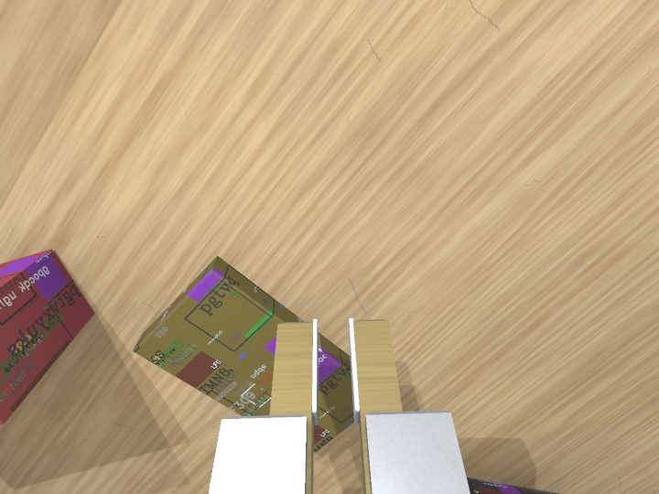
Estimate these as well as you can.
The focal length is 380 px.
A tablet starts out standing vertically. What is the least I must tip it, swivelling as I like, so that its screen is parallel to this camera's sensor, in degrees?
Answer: 65
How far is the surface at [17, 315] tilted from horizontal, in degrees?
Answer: 90
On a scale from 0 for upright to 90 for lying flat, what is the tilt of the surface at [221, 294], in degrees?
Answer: 90
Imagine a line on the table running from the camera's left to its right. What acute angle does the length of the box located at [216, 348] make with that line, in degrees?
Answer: 45
